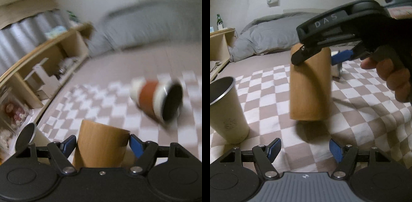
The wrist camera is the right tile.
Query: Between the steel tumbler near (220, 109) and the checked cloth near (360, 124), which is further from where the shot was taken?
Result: the checked cloth
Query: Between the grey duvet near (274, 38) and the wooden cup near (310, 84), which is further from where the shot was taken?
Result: the grey duvet
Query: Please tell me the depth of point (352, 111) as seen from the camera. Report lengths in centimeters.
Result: 23.1 cm
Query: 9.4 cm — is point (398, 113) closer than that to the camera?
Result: no
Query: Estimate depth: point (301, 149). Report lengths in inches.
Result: 6.7 in
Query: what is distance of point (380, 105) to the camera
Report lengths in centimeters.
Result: 24.6 cm
